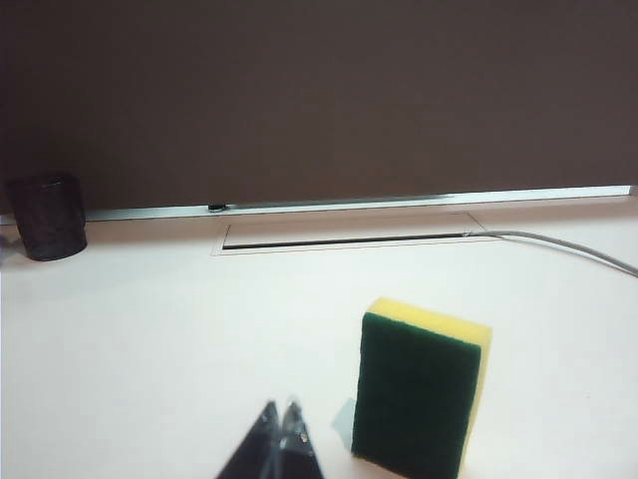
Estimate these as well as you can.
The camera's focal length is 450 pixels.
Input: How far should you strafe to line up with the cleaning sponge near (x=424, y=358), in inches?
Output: Right 2.5 in
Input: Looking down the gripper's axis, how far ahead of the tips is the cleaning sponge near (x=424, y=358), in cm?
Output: 13.3 cm
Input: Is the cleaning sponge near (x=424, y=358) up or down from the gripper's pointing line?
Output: Down
